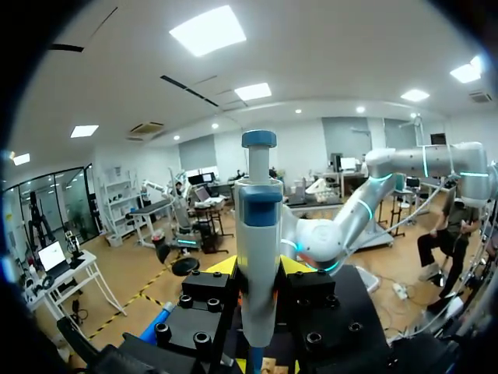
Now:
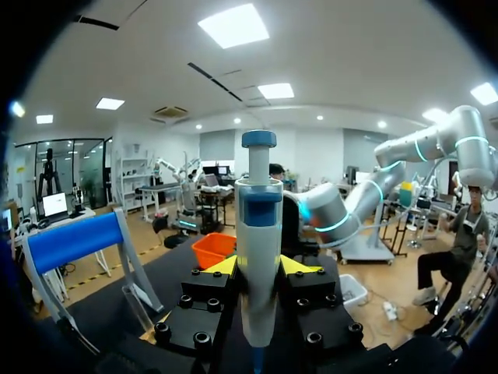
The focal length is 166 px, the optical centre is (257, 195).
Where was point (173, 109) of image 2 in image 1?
[149, 125]
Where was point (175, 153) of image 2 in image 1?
[157, 168]
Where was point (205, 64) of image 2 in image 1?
[179, 74]
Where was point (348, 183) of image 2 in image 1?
[334, 171]
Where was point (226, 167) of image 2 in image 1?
[210, 173]
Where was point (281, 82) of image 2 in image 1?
[258, 82]
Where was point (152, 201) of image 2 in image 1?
[144, 222]
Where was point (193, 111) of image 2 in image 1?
[169, 123]
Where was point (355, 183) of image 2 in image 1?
[341, 170]
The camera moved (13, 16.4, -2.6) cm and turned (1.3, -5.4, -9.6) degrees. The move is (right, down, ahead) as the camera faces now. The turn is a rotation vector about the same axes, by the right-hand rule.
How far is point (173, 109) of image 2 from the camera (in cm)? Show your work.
Match in image 1: (149, 125)
Lens distortion: too large to triangulate
Depth by eye ≈ 325.8 cm
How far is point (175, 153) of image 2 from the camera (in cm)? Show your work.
Match in image 1: (157, 168)
Lens distortion: too large to triangulate
Depth by eye ≈ 519.8 cm
